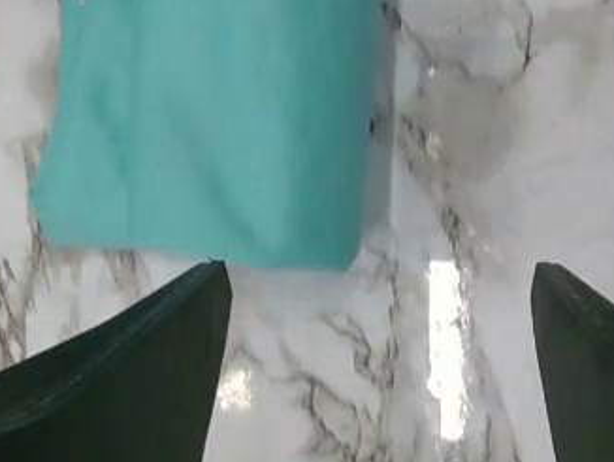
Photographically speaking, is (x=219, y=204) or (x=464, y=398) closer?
(x=219, y=204)

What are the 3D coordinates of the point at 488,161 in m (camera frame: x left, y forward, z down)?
(-0.062, 0.244, -0.024)

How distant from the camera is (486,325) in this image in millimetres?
254

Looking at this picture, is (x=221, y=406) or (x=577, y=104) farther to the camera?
(x=221, y=406)

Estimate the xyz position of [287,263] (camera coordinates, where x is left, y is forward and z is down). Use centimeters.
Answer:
(0.5, 22.1, 0.9)

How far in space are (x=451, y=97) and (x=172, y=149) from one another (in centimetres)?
9.3

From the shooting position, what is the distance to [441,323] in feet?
0.850

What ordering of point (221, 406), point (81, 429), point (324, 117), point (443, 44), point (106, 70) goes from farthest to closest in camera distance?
point (221, 406) > point (106, 70) > point (443, 44) > point (324, 117) > point (81, 429)

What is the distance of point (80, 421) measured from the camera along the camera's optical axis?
0.089 m

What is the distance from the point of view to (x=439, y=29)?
242mm

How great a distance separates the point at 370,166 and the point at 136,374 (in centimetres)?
16.5

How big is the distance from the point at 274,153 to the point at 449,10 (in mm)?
81

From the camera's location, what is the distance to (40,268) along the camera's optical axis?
31.1cm

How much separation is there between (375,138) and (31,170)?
141mm

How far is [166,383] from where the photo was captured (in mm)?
117

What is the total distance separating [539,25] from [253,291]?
140 mm

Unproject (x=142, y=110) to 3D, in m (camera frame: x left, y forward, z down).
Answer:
(0.048, 0.226, -0.036)

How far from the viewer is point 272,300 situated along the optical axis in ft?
0.917

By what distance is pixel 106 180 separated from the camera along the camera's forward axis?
267mm

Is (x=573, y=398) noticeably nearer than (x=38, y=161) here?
Yes

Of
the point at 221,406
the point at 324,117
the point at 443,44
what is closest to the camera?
the point at 324,117

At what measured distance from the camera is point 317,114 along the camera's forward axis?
0.711ft
